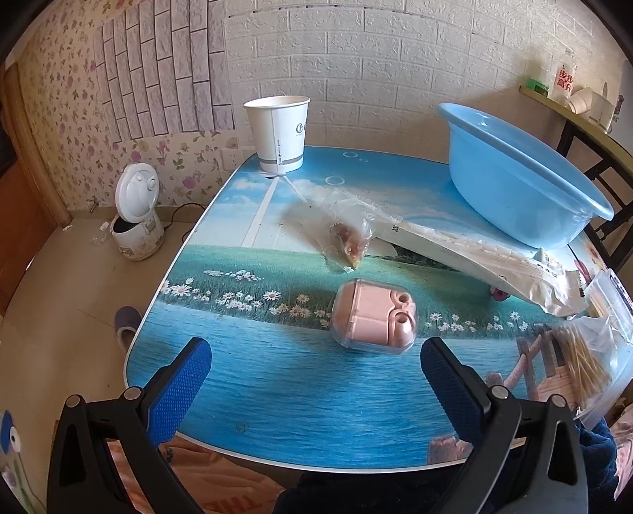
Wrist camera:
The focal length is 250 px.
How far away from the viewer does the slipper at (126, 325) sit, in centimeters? Its depth is about 61.5cm.
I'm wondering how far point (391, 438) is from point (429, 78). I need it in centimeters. About 76.3cm apart.
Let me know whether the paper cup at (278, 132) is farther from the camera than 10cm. Yes
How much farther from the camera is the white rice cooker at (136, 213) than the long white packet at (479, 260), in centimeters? It's 57.3cm deeper.
